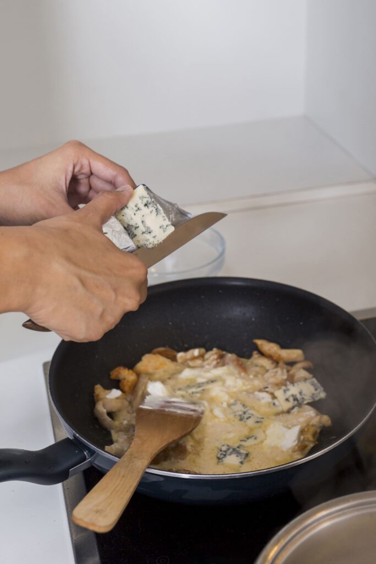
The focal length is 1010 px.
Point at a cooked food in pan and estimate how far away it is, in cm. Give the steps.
Pixel: (231, 405)
Edges: (96, 403), (329, 418)
Size in pixels = √((329 − 96)² + (418 − 403)²) = 233 px
True size ≈ 21.3 cm
Depth = focal length × true size ÷ size in pixels = 1010 × 21.3 ÷ 233 = 92.3 cm
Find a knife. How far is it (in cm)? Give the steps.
Pixel: (162, 247)
Edges: (25, 328), (225, 213)
Size in pixels = √((225 − 25)² + (328 − 213)²) = 231 px
True size ≈ 20.3 cm
Depth = focal length × true size ÷ size in pixels = 1010 × 20.3 ÷ 231 = 88.8 cm
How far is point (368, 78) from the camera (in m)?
1.357
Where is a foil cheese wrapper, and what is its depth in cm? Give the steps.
Pixel: (124, 237)
Edges: (109, 237), (179, 207)
Size in pixels = √((179 − 109)² + (237 − 207)²) = 76 px
True size ≈ 6.5 cm
Depth = focal length × true size ÷ size in pixels = 1010 × 6.5 ÷ 76 = 86.4 cm
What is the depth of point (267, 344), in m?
0.996
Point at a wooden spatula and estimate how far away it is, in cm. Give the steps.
Pixel: (136, 460)
Edges: (86, 526), (181, 401)
Size in pixels = √((181 − 86)² + (526 − 401)²) = 157 px
True size ≈ 12.0 cm
Depth = focal length × true size ÷ size in pixels = 1010 × 12.0 ÷ 157 = 77.2 cm
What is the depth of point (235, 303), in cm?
102.9
